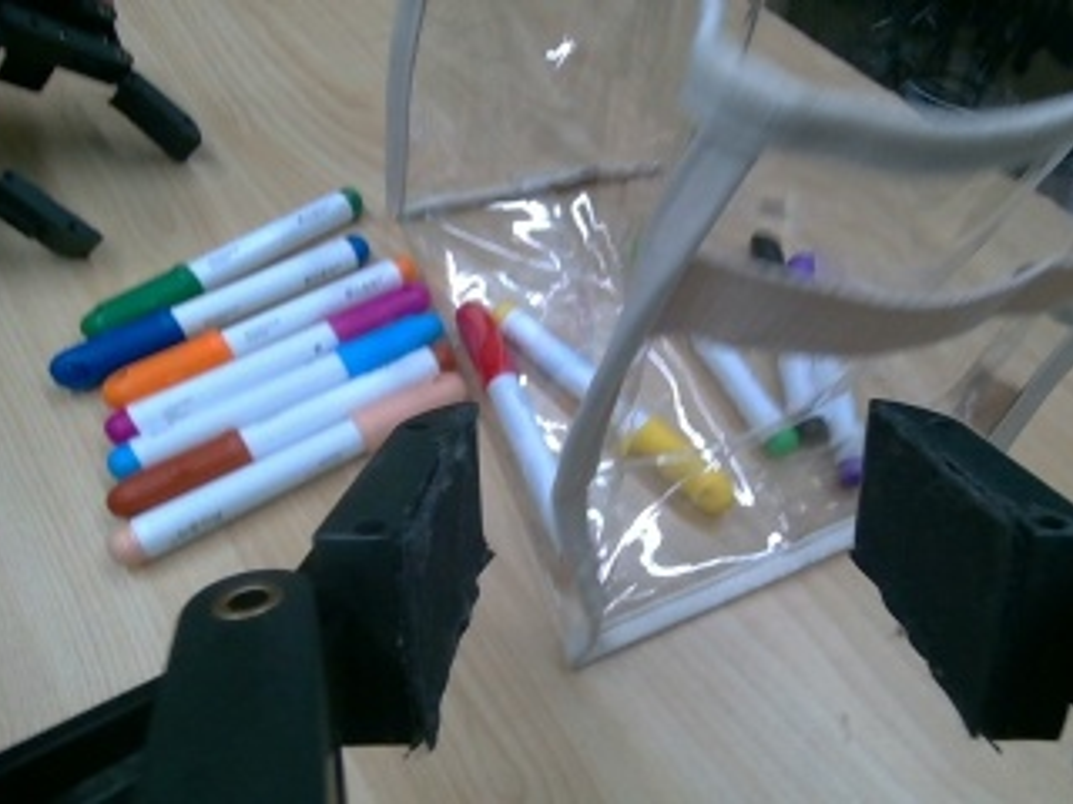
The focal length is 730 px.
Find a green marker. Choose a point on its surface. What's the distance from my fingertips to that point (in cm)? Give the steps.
Where the fingertips would meet: at (666, 444), depth ~ 11.2 cm
Green marker: at (192, 276), depth ~ 30.9 cm
Ahead = object depth - fingertip depth = 30.9 - 11.2 = 19.7 cm
Right of the fingertips ~ -18.6 cm
Down from the fingertips ~ -6.0 cm
Straight-line distance = sqrt(ahead**2 + right**2 + down**2) = sqrt(19.7**2 + (-18.6)**2 + (-6.0)**2) = 27.7 cm
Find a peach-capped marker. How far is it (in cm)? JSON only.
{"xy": [162, 527], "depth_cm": 24.6}
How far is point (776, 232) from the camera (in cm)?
41.3
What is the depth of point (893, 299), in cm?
14.7
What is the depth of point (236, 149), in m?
0.384
